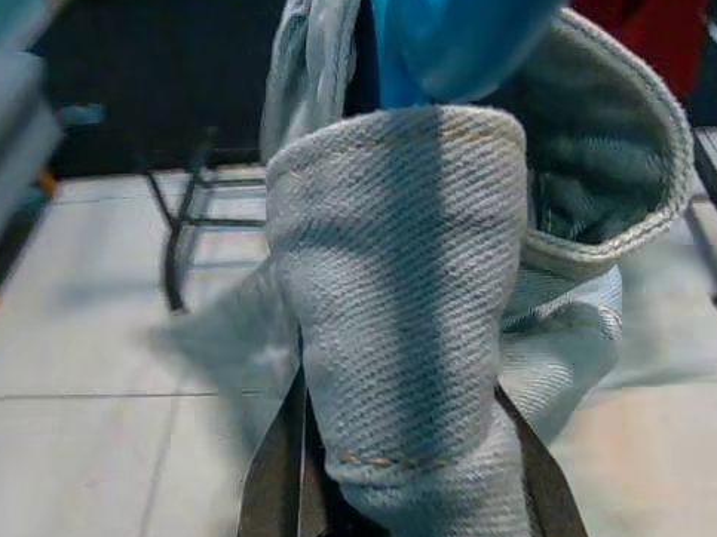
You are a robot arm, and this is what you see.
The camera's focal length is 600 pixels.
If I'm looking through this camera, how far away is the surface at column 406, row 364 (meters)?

around 0.069 meters

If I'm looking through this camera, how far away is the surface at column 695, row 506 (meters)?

around 0.854 meters

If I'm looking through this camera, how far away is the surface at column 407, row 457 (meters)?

around 0.061 meters

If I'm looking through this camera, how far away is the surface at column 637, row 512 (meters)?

around 0.858 meters

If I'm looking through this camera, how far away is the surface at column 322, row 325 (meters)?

around 0.068 meters

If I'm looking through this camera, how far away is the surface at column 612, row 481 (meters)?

around 0.882 meters

